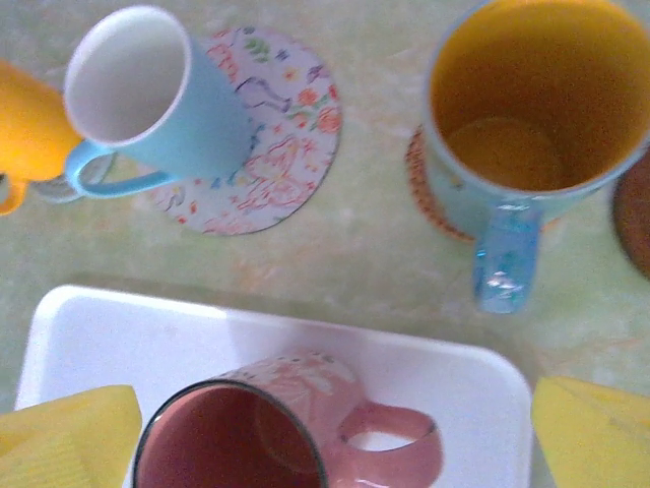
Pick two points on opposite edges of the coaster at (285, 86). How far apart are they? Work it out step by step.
True size ≈ 16.5 cm
Edges: (220, 234), (291, 38)
Size in pixels = √((291 − 220)² + (234 − 38)²) = 208 px
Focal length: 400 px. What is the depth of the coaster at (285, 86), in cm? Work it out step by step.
Depth = focal length × true size ÷ size in pixels = 400 × 16.5 ÷ 208 = 31.7 cm
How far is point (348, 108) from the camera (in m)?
0.295
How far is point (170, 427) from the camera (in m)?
0.176
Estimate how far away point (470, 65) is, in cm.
18.3
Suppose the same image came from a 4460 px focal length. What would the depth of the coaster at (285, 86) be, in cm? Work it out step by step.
Depth = focal length × true size ÷ size in pixels = 4460 × 16.5 ÷ 208 = 353.8 cm
